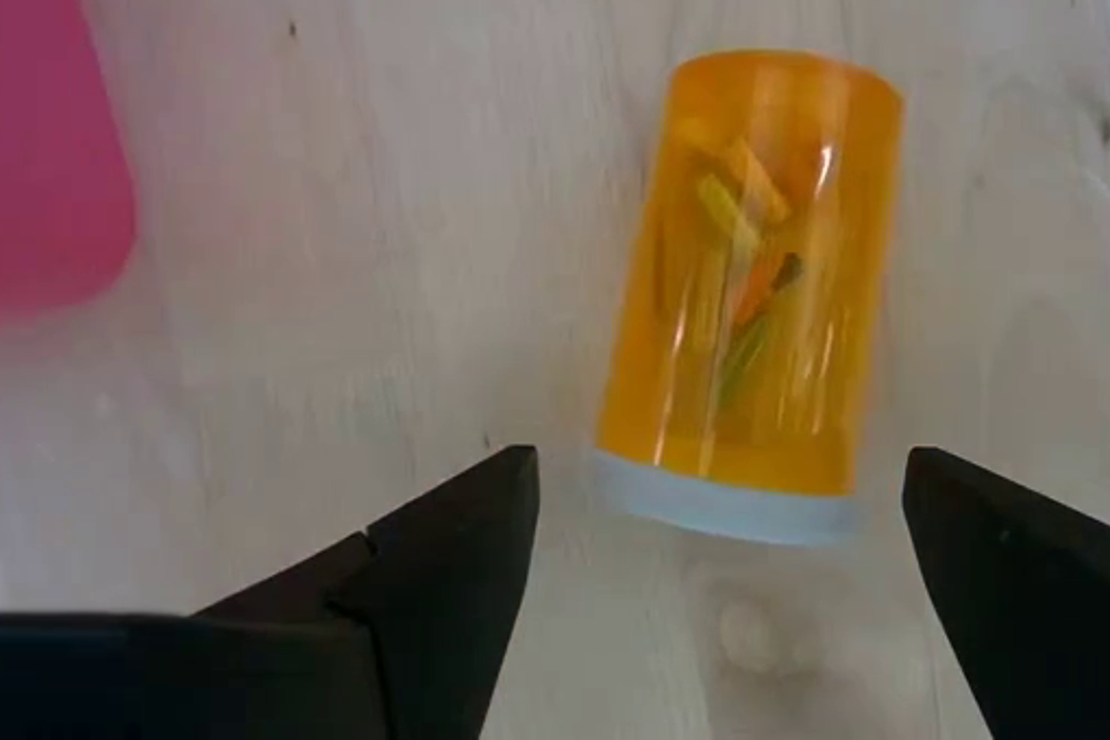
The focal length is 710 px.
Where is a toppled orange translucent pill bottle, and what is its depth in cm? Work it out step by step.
Location: (751, 294)
Edge pixels: (716, 532), (779, 53)
Size in pixels = √((779 − 716)² + (532 − 53)²) = 483 px
Actual size ≈ 7.5 cm
Depth = focal length × actual size / size in pixels = 710 × 7.5 / 483 = 11.0 cm
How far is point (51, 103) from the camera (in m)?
0.141
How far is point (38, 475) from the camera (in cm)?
14.5
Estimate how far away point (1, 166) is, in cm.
14.2
